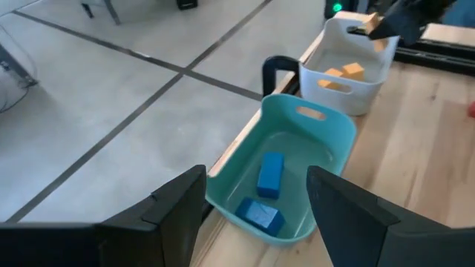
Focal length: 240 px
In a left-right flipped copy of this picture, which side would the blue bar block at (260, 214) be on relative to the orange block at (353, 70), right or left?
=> right
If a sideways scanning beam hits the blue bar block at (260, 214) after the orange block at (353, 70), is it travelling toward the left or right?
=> left
